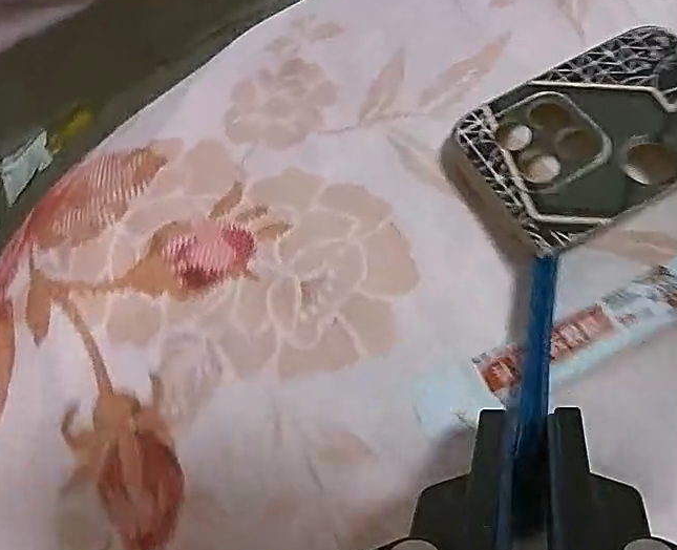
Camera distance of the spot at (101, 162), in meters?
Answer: 0.158 m
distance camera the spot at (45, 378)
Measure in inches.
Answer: 5.3 in
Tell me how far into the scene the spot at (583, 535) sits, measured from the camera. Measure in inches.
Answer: 2.9 in
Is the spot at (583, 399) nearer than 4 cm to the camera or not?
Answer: Nope
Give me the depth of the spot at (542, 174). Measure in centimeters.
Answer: 11.8 cm
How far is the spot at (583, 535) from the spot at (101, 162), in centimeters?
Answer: 14.0 cm
